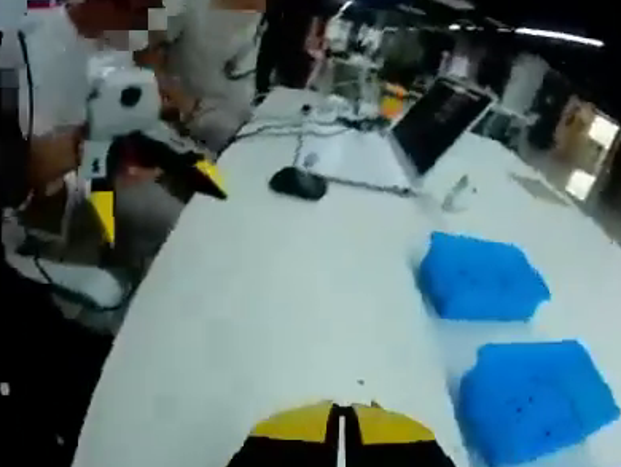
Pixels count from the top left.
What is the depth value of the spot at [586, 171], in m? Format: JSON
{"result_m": 3.003}

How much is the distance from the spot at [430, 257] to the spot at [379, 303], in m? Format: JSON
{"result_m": 0.107}

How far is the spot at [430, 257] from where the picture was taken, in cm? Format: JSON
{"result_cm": 43.3}

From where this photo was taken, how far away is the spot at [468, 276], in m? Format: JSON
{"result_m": 0.381}

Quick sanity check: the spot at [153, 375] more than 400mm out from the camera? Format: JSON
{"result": false}

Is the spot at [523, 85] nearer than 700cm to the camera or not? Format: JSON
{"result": true}

